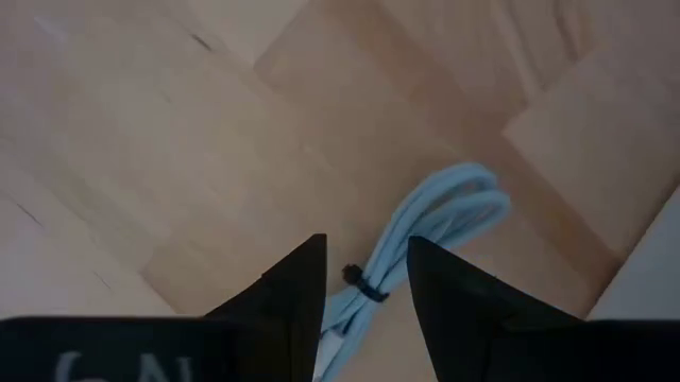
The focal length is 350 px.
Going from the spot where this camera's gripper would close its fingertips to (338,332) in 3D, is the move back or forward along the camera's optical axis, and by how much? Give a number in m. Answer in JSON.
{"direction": "forward", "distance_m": 0.022}

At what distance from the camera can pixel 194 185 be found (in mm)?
133

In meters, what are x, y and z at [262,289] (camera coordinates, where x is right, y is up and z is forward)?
(-0.016, -0.019, 0.069)

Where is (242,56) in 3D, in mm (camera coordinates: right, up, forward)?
(-36, 49, 123)

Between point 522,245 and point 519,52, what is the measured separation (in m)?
0.07

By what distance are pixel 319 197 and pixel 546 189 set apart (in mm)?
83

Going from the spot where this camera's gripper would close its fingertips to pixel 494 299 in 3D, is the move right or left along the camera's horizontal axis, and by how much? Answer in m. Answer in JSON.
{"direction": "right", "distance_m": 0.019}

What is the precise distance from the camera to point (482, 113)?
12.1 centimetres

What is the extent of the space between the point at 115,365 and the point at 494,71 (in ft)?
0.42

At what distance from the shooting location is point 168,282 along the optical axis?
0.14 metres

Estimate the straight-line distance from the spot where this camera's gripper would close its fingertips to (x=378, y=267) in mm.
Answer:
16

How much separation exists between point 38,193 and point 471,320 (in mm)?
166

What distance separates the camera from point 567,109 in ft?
0.39

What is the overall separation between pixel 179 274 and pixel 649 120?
18.4 centimetres

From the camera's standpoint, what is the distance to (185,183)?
13.3cm

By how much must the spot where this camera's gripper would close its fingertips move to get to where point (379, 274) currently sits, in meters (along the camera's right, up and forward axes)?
(0.003, -0.010, 0.015)

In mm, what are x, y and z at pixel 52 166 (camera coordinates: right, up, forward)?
(-115, 11, 135)

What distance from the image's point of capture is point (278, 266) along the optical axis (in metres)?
0.08

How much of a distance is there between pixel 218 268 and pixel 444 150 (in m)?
0.10

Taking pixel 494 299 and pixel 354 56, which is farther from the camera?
pixel 354 56

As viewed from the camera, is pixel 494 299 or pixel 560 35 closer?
pixel 494 299

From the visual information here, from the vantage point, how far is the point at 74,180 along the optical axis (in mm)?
136

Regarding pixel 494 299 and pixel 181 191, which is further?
pixel 181 191

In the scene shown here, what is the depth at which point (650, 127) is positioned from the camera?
0.12m

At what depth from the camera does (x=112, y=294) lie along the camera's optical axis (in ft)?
0.47
